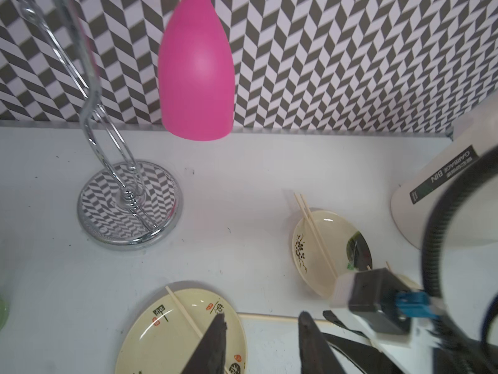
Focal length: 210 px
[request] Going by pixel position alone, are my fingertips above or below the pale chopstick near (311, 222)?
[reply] below
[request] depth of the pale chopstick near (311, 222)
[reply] 408 millimetres
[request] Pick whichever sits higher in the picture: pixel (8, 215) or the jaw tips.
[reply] pixel (8, 215)
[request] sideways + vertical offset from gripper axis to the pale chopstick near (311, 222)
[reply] 116 millimetres to the right, 130 millimetres down
